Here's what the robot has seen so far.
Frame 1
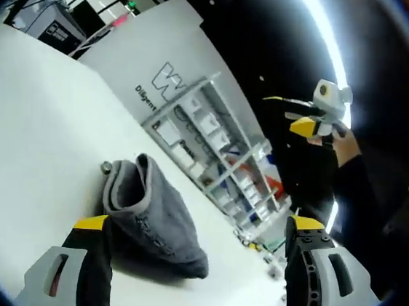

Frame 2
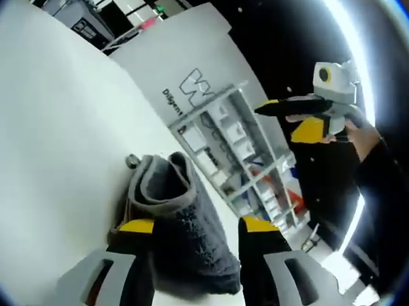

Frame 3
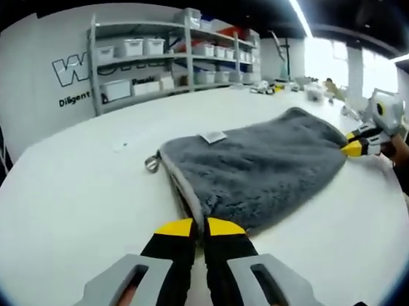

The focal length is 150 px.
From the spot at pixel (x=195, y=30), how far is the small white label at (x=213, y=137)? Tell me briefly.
2.82 meters or so.
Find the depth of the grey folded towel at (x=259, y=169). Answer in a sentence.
It's roughly 0.18 meters from the lens.
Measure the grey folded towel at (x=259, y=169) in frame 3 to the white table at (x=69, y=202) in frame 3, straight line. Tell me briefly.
Straight line: 0.27 meters.
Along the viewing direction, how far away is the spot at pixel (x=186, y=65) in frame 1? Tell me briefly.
About 2.43 meters from the camera.
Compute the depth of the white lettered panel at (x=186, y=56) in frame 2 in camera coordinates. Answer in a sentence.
It's roughly 2.26 meters from the lens.
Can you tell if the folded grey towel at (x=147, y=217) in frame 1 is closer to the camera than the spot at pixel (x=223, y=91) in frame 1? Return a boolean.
True
